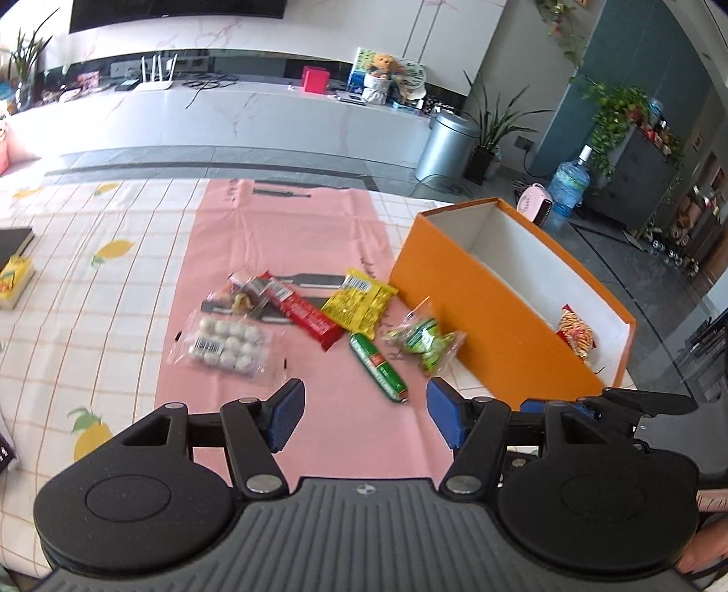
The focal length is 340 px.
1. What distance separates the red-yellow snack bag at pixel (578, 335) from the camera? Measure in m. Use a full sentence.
In this image, the depth of the red-yellow snack bag at pixel (578, 335) is roughly 0.411 meters.
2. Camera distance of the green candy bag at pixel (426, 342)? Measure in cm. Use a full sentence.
Seen from the camera, the green candy bag at pixel (426, 342) lies at a depth of 35.3 centimeters.
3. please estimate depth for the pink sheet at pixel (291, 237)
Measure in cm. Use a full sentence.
Along the camera's viewing axis, the pink sheet at pixel (291, 237) is 46.5 centimeters out.
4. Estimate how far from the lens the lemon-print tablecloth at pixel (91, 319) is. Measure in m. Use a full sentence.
Seen from the camera, the lemon-print tablecloth at pixel (91, 319) lies at a depth of 0.286 meters.
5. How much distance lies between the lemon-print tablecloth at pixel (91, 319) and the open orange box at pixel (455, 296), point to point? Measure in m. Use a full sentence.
As the crow flies, the lemon-print tablecloth at pixel (91, 319) to the open orange box at pixel (455, 296) is 0.415 meters.
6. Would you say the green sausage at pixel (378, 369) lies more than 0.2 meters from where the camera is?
Yes.
